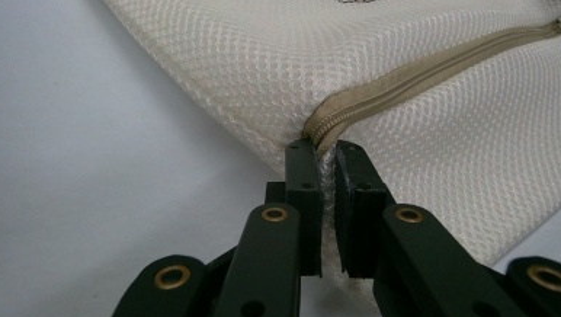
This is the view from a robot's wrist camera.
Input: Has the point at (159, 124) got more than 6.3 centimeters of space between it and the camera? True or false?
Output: True
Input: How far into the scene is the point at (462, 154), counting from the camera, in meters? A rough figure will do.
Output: The point at (462, 154) sits about 0.14 meters away.
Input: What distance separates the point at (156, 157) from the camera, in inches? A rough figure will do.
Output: Depth: 5 inches.
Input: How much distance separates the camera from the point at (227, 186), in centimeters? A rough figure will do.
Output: Roughly 13 centimeters from the viewpoint.
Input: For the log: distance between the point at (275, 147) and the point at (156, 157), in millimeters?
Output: approx 52 millimeters
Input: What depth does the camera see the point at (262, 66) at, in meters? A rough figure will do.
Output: Estimated at 0.11 meters.
